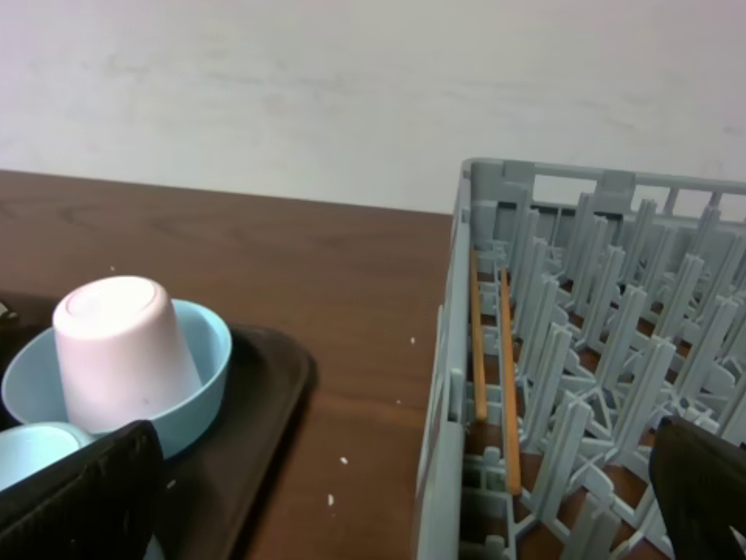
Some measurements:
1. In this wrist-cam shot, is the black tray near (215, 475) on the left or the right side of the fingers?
Pretty sure it's left.
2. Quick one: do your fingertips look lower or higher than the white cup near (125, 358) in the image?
The fingertips are lower in the image.
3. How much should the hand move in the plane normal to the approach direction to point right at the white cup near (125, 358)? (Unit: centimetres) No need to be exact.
It's 14 centimetres left and 7 centimetres down in the gripper's frame.
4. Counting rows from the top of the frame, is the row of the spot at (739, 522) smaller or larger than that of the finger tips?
The row number is larger for the spot at (739, 522).
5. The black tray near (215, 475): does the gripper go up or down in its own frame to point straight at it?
Move the gripper down.
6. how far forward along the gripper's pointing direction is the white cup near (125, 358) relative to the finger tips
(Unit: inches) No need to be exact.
5 inches in the pointing direction.
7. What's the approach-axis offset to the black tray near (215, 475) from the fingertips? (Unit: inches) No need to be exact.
The black tray near (215, 475): 5 inches.
